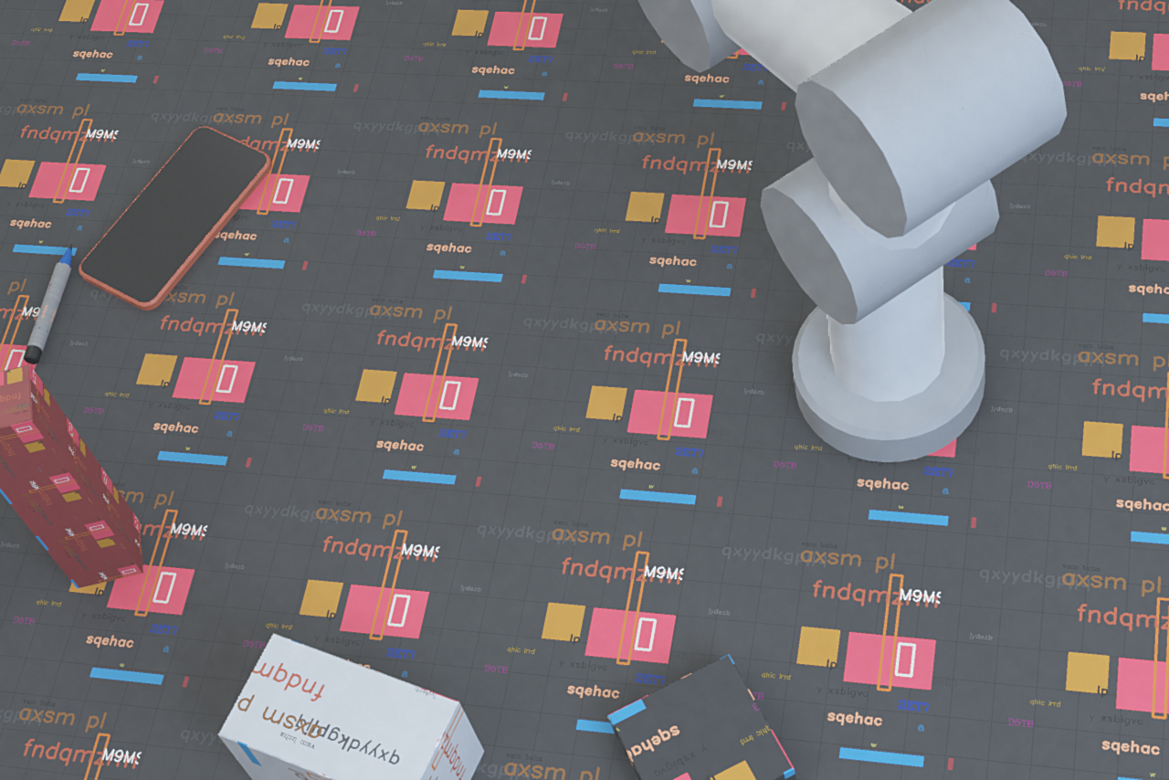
Input: How far do you reckon the pen seen at 48,309 is from the phone seen at 175,217?
Output: approx. 0.4 feet
Input: I'm wondering how far the box seen at 62,486 is from the surface at 911,398.
Output: approx. 1.7 feet
Input: Please tell me the depth of the surface at 1040,30 as seen from the camera.
Output: approx. 4.9 feet
Input: From this vantage point, how far off is the phone seen at 175,217?
Output: approx. 4.9 feet
Input: How far does the surface at 911,398 lie from the point of view of this shot?
Output: approx. 4.3 feet
